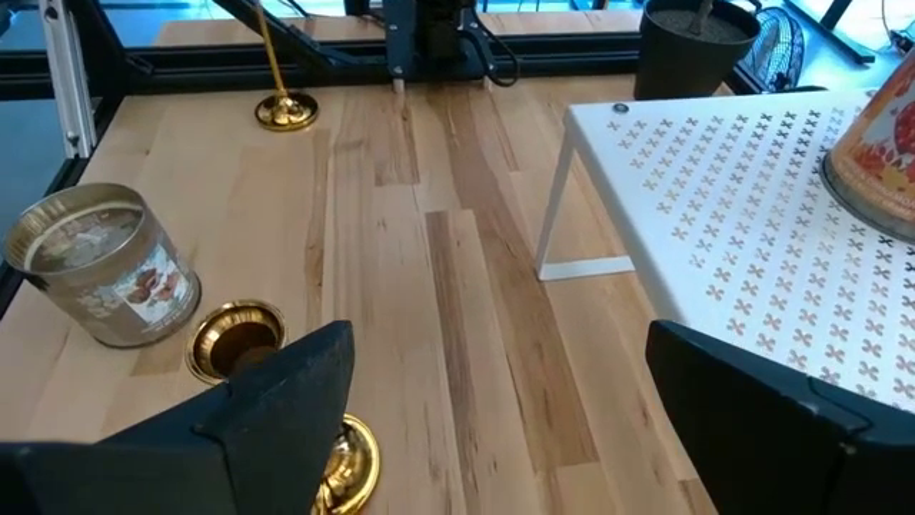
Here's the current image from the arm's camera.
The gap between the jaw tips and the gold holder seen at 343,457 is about 213 millimetres.
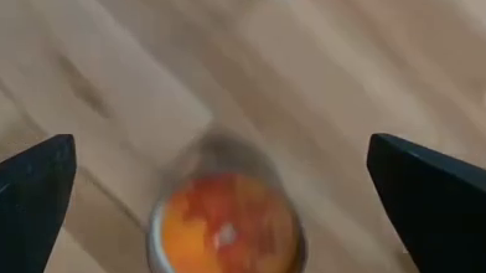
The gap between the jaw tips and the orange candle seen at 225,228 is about 112 millimetres.
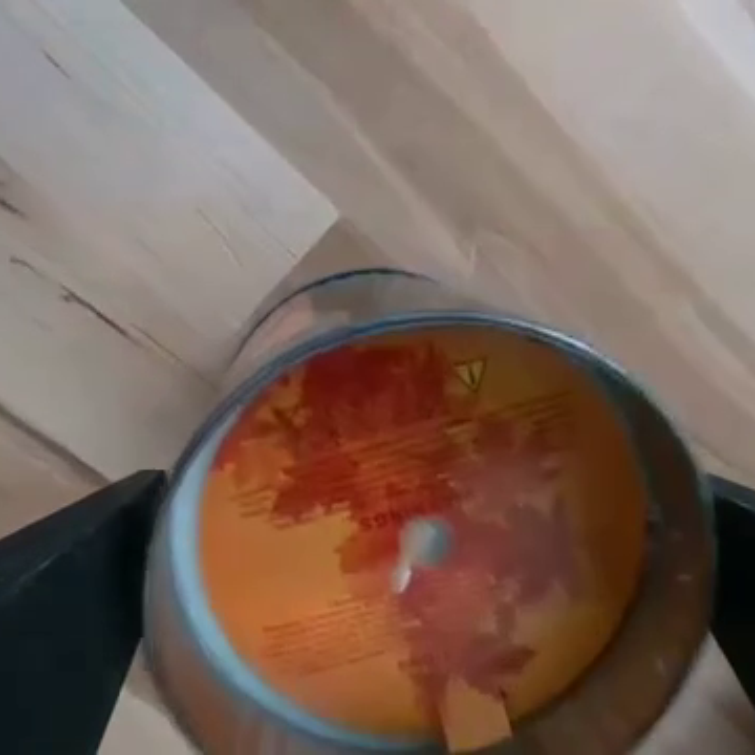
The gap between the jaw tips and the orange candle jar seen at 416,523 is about 9 millimetres.
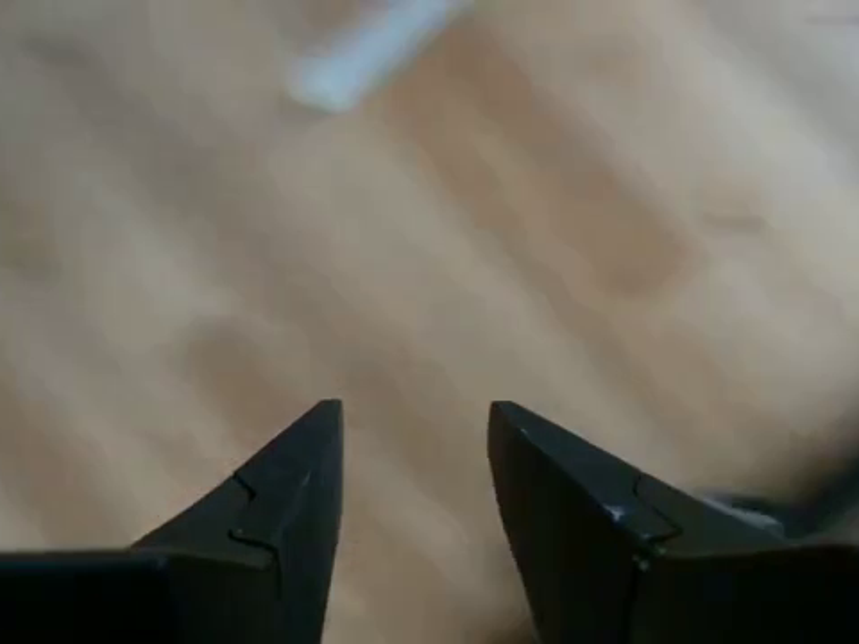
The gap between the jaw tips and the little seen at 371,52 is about 178 millimetres.
